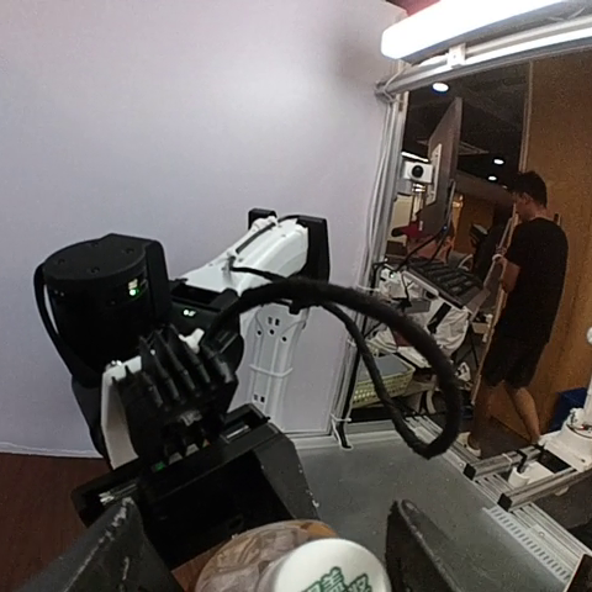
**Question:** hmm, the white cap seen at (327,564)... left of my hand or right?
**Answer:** right

